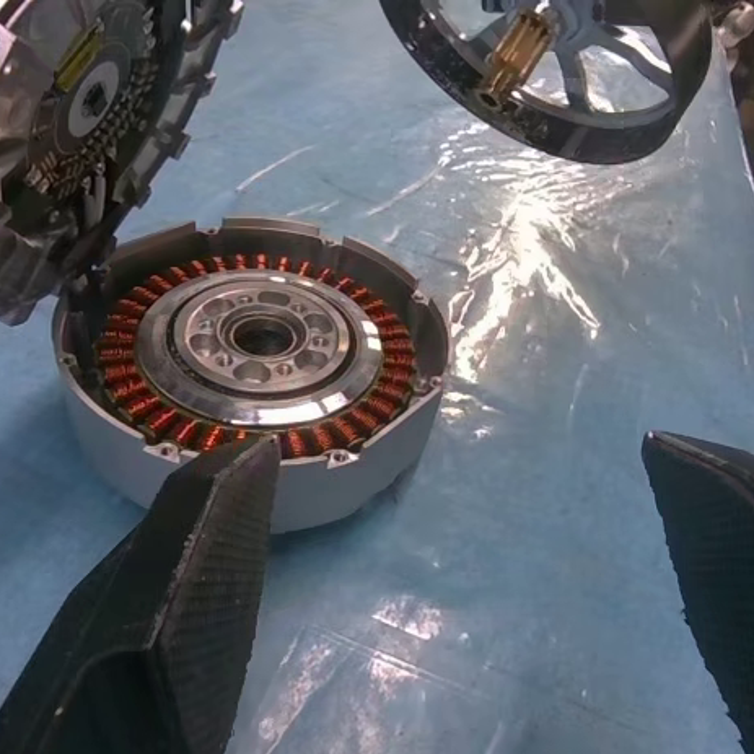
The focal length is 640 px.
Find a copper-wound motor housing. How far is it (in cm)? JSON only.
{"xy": [246, 326], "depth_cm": 15.6}
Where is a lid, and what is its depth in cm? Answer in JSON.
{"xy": [54, 137], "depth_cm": 10.6}
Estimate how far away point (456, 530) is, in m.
0.16
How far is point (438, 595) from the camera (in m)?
0.14
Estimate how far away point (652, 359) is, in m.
0.22
